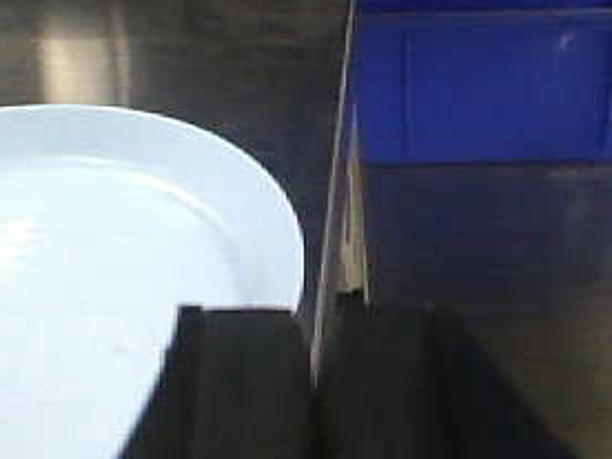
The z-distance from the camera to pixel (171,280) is 32cm.
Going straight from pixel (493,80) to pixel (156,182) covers 76cm.
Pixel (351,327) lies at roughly 11cm from the camera.
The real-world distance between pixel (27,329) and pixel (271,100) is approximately 14cm.
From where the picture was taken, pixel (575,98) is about 107cm away.
